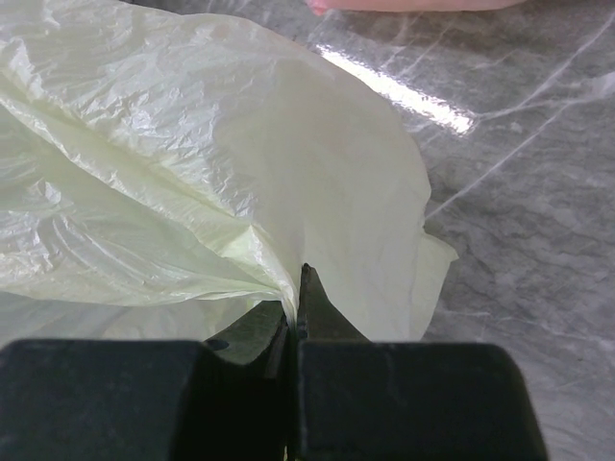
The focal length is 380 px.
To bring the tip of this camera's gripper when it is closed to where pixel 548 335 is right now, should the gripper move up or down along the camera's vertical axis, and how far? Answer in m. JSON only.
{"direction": "down", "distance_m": 0.056}

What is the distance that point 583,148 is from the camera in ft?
0.787

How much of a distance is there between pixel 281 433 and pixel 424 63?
0.279 metres

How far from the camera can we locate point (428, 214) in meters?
0.291

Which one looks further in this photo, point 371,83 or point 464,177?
point 371,83

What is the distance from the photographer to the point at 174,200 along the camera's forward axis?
0.493 ft

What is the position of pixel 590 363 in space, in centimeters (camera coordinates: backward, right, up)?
(-25.0, 18.4, -9.0)

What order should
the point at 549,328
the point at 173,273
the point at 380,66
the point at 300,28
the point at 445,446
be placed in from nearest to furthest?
1. the point at 445,446
2. the point at 173,273
3. the point at 549,328
4. the point at 380,66
5. the point at 300,28

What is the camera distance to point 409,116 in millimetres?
290

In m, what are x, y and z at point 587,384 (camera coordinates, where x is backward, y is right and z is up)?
(-0.252, 0.184, -0.105)

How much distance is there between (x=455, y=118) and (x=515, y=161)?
0.052 meters

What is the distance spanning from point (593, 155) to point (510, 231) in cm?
6.8

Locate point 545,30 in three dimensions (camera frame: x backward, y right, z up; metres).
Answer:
(-0.243, 0.150, 0.129)

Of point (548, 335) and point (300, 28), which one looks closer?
point (548, 335)

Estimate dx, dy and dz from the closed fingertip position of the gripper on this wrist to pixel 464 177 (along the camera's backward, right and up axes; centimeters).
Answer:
(-12.7, 11.5, 5.6)

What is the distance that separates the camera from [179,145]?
0.145 m

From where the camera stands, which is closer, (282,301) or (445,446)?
(445,446)

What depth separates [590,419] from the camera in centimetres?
25.4

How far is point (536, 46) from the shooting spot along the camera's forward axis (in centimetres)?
24.6

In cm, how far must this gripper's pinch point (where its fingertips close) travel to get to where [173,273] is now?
6.4

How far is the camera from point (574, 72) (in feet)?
0.781

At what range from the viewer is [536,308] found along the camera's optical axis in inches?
10.31

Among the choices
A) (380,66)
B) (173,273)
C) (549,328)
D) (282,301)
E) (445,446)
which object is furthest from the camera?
(380,66)

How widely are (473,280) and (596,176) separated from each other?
10.4 centimetres

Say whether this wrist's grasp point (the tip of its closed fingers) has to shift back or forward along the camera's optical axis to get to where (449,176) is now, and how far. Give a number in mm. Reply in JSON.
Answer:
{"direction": "forward", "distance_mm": 131}

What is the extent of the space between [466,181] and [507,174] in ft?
0.090

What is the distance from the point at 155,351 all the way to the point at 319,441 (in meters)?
0.017
